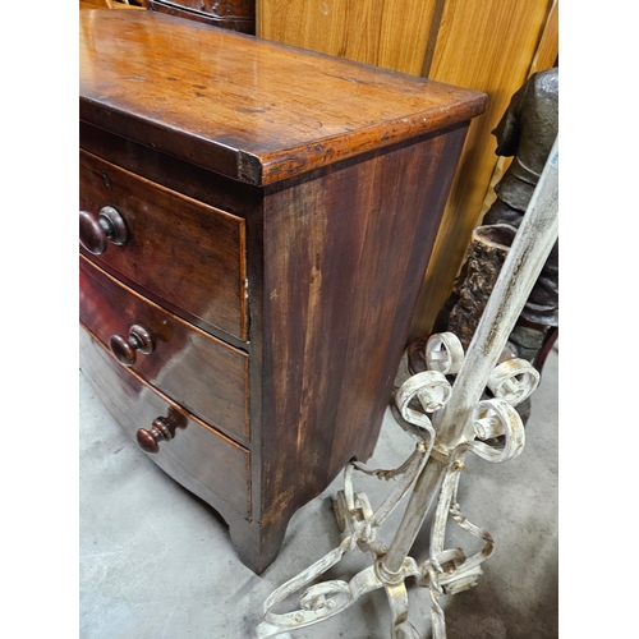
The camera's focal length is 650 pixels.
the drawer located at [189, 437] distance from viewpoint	117.8 cm
